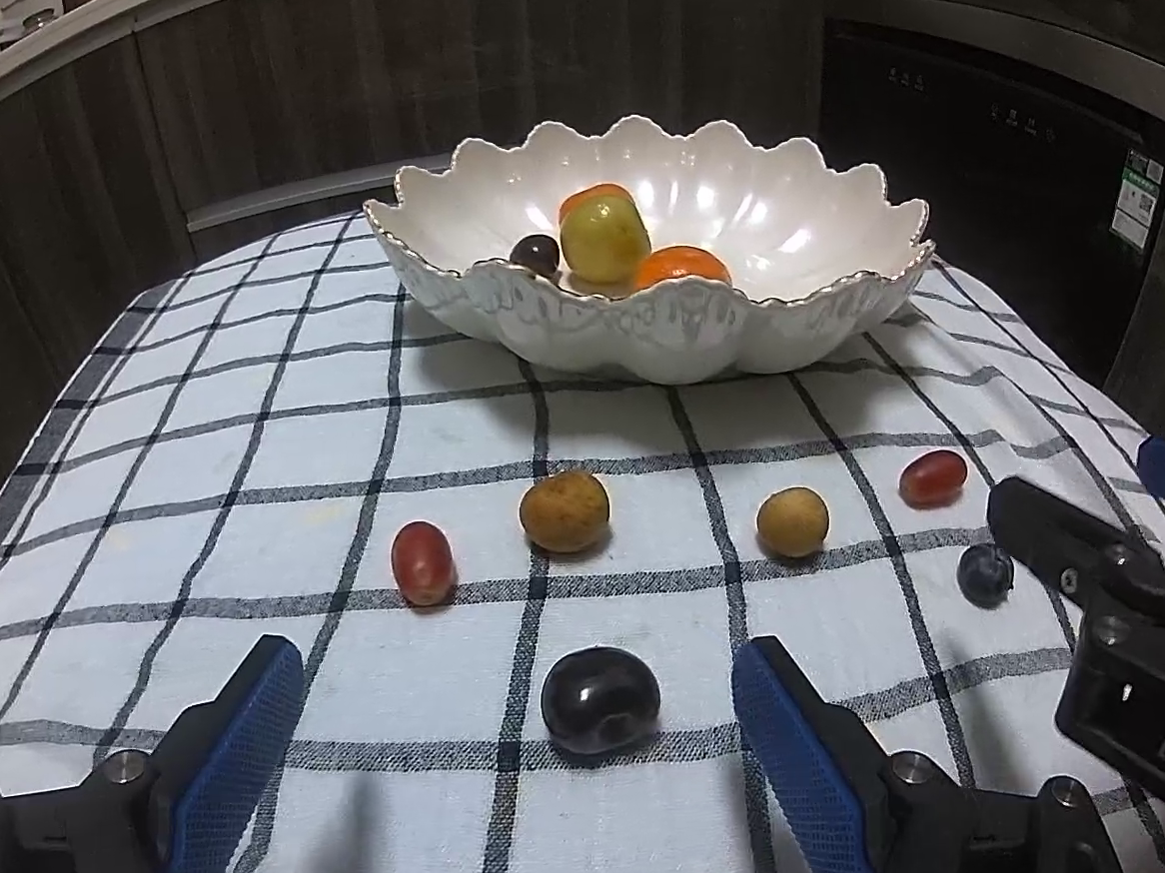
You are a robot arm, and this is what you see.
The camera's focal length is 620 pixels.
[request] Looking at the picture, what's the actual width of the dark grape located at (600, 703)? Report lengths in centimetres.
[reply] 2.8 cm or so.
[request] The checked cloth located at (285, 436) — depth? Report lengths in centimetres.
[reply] Somewhere near 25.2 cm.
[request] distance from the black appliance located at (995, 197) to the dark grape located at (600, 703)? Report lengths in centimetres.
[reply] Approximately 69.1 cm.
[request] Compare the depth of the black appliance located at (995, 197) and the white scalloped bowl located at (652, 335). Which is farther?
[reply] The black appliance is further away.
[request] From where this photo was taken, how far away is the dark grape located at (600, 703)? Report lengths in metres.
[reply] 0.132 m, roughly.
